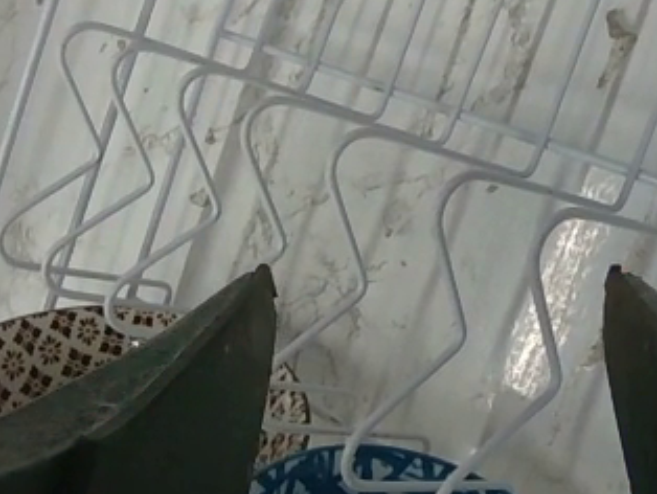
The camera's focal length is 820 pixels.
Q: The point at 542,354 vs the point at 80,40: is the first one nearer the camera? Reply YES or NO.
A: YES.
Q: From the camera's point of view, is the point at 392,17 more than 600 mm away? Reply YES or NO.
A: NO.
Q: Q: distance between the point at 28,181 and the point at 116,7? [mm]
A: 93
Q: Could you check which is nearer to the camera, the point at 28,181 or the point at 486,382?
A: point at 486,382
